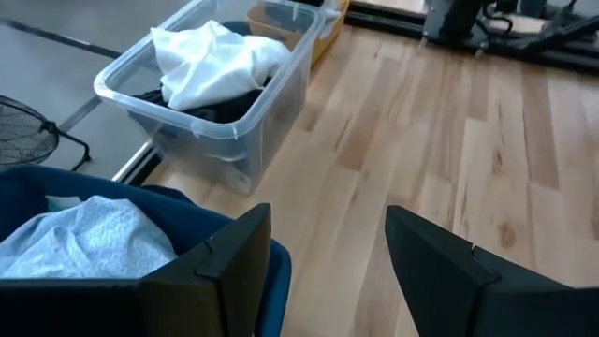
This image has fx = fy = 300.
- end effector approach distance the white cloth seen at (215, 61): 27cm.
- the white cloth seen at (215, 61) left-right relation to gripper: Left.
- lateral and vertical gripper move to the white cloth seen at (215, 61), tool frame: 11cm left and 6cm up.
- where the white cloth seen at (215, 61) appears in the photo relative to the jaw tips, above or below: Above.
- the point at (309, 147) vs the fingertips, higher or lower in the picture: Higher.
